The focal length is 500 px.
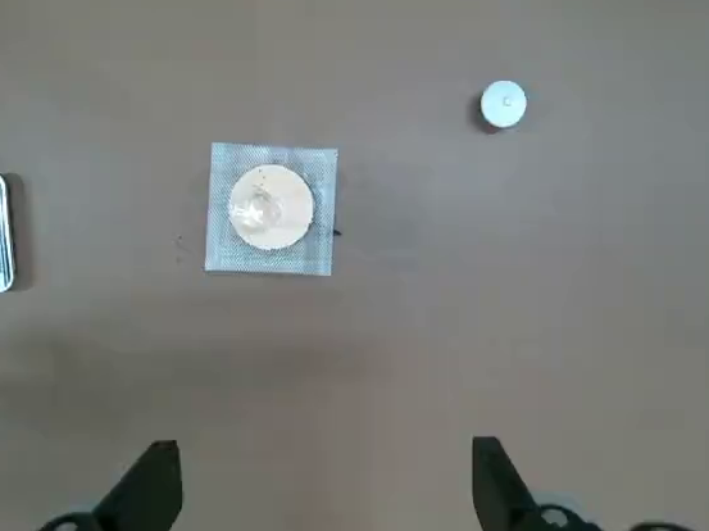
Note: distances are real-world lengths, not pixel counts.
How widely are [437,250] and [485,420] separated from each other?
227mm

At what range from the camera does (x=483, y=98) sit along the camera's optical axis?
0.569 metres

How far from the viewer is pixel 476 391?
2.072ft

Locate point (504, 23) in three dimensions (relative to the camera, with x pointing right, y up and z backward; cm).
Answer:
(17.9, 28.9, -59.0)

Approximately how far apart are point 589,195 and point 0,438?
2.692ft

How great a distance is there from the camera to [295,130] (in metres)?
0.608

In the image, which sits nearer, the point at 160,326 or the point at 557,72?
the point at 557,72

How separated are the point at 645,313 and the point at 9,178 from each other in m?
0.817

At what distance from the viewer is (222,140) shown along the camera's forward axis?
2.006 feet

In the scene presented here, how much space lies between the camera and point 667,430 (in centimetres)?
62.9

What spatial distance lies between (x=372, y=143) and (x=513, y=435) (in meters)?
0.413

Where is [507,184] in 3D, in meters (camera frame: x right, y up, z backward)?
(0.187, 0.100, -0.607)

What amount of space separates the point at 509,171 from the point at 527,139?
4.4 cm

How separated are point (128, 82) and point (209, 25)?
122 millimetres

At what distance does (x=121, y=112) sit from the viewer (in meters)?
0.612

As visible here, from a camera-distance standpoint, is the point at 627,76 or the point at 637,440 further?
the point at 637,440

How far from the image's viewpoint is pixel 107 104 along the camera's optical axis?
61.1 cm

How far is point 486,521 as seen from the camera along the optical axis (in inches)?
4.72

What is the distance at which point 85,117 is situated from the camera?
0.613 metres

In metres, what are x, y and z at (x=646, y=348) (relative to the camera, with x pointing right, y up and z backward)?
(0.369, -0.105, -0.620)
